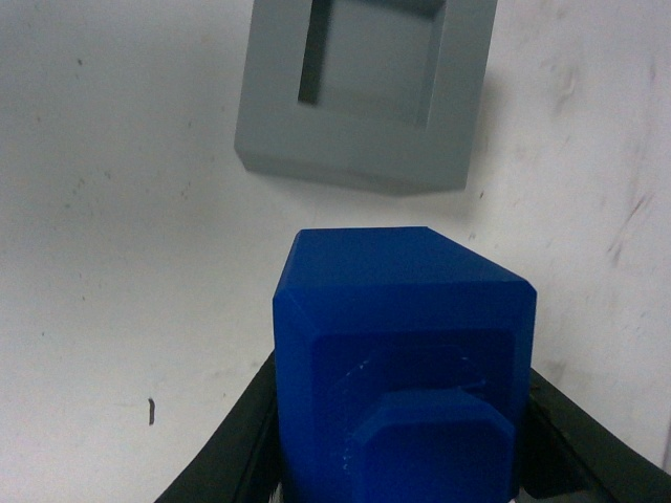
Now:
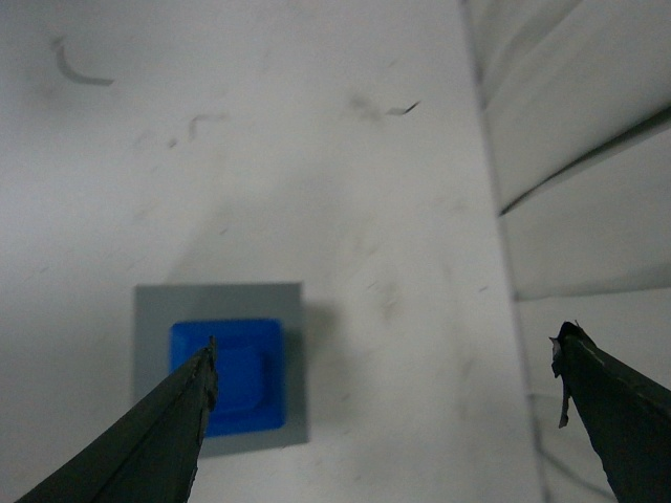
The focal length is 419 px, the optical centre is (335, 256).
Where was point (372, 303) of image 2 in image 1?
[545, 86]
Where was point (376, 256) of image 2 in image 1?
[568, 23]
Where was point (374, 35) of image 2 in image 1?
out of view
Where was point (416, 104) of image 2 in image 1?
out of view
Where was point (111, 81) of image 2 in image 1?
out of view
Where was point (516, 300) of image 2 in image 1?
out of view
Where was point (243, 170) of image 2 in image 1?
out of view
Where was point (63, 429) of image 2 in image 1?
[158, 130]
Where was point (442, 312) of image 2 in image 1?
[630, 126]
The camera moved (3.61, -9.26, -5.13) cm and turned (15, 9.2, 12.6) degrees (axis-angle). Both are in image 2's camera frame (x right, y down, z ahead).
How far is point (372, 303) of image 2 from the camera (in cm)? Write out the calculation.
Same point in image 1: (545, 86)
Lens distortion: small
With the camera's turn undone = (545, 86) rotated by (-15, -9.2, -12.6) degrees = (430, 180)
Shift in y = 180 - 303 = -123 px
Pixels from centre = 180 - 256 = -76 px
Depth = (focal length · move down - pixels from centre · move ahead) / shift = (419 · (-9.26) - (-76) · (-5.13)) / (-123) = (-3879.94 - 389.88) / (-123) = -4269.82 / (-123) = 34.7 cm
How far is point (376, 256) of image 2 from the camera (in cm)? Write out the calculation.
Same point in image 1: (568, 23)
Lens distortion: small
With the camera's turn undone = (568, 23) rotated by (-15, -9.2, -12.6) degrees = (432, 130)
Shift in y = 130 - 256 = -126 px
Pixels from centre = 130 - 256 = -126 px
Depth = (focal length · move down - pixels from centre · move ahead) / shift = (419 · (-9.26) - (-126) · (-5.13)) / (-126) = (-3879.94 - 646.38) / (-126) = -4526.32 / (-126) = 35.9 cm
